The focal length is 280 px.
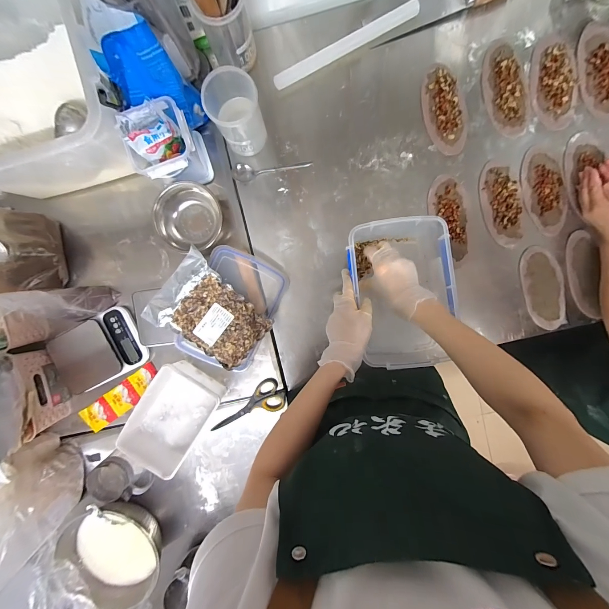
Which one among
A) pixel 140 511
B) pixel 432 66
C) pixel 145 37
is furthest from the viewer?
pixel 140 511

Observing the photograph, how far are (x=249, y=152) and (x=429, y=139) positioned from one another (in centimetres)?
38.3

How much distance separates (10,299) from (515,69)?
3.337 ft

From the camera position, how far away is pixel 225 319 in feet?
1.812

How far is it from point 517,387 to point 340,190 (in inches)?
18.70

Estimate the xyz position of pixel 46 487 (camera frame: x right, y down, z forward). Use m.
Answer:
(-0.551, 0.392, 0.590)

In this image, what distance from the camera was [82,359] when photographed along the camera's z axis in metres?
0.639

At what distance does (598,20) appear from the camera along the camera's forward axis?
1.753ft

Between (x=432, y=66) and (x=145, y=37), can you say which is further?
(x=432, y=66)

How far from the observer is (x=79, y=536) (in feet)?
2.043

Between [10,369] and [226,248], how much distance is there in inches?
18.06

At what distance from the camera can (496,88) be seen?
0.559m

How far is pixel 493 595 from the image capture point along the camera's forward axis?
18.1cm

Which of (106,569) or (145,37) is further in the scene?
(106,569)

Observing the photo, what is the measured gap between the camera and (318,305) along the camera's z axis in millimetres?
637

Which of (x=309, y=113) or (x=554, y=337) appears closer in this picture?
(x=309, y=113)

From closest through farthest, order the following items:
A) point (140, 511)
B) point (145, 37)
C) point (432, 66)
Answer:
point (145, 37) → point (432, 66) → point (140, 511)

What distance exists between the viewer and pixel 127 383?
2.081 feet

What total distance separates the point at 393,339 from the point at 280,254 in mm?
322

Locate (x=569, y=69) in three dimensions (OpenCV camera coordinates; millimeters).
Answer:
(521, -462, 541)

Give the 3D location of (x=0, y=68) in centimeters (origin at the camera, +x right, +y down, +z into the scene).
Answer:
(-54.2, -42.1, 49.1)

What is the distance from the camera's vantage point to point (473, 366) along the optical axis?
393 millimetres

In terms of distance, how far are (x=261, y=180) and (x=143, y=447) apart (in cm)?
64.2
